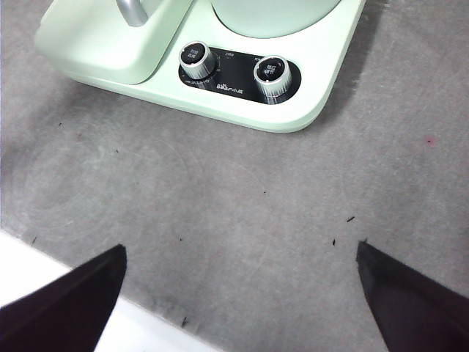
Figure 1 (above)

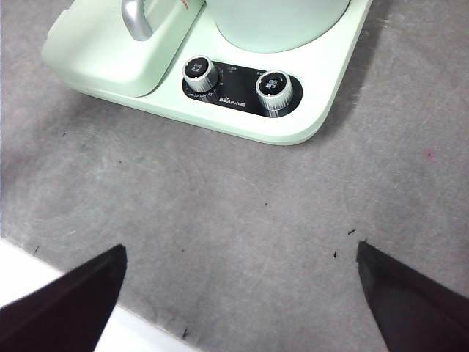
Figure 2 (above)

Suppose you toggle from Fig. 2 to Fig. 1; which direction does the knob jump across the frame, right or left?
left

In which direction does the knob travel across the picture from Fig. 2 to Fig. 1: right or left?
left

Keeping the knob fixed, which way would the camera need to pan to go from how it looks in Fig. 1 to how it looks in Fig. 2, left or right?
left

